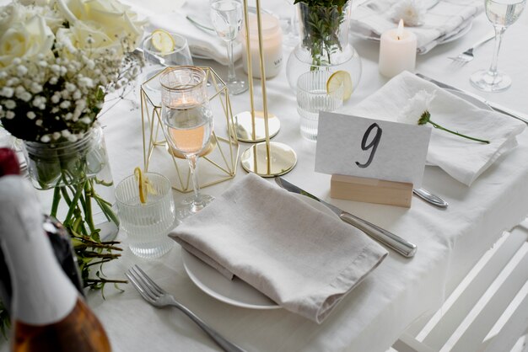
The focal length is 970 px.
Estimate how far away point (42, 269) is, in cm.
78.2
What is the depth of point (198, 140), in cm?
113.5
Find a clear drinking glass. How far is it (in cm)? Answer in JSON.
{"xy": [186, 123], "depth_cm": 111.9}
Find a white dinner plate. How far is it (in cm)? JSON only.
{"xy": [235, 285], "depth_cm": 105.7}
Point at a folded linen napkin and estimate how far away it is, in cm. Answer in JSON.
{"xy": [282, 246], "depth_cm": 109.1}
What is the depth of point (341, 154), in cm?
116.8
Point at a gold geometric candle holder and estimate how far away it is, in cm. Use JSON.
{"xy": [177, 162], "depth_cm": 128.4}
